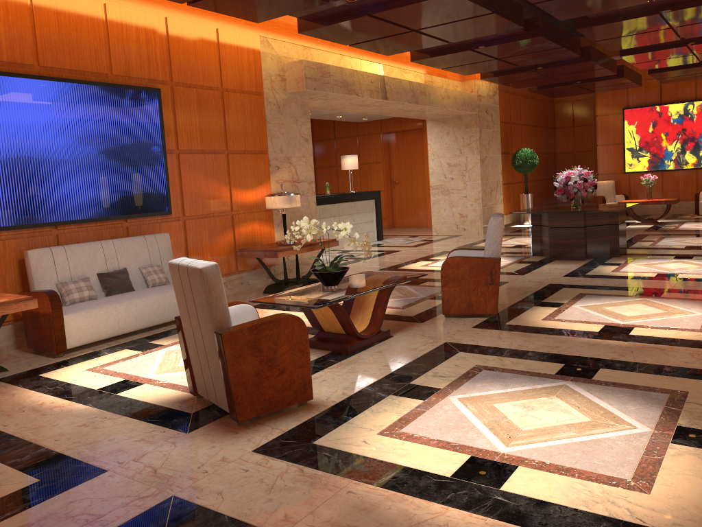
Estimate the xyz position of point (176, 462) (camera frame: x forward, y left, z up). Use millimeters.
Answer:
(3101, 891, -1141)

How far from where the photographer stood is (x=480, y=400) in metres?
3.69

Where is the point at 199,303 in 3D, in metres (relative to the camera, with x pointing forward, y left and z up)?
(3.53, 0.88, -0.37)

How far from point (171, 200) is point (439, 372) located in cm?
425

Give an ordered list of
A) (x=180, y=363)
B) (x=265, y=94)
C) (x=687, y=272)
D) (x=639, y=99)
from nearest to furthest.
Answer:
(x=180, y=363)
(x=687, y=272)
(x=265, y=94)
(x=639, y=99)

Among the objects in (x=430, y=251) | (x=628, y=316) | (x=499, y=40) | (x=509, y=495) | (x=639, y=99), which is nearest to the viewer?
(x=509, y=495)

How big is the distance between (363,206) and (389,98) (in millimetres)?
3339

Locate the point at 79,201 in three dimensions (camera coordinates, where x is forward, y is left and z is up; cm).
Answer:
(619, 276, 38)

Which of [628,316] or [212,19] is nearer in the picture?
[628,316]

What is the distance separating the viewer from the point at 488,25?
7930 millimetres

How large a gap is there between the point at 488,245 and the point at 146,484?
3.85m

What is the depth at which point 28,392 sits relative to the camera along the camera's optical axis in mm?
4407

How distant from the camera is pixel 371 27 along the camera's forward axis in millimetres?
7641

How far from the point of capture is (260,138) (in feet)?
27.6

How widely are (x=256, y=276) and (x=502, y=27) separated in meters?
4.71

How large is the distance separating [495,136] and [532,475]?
1268 centimetres

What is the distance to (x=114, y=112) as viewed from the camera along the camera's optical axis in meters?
6.52

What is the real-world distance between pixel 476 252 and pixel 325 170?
39.6 ft

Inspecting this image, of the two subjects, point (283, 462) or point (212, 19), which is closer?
point (283, 462)

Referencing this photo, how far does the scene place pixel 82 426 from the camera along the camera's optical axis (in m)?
3.68

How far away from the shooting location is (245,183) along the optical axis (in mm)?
8188

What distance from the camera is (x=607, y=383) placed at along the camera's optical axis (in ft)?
12.6

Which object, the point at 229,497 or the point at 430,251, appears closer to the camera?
the point at 229,497
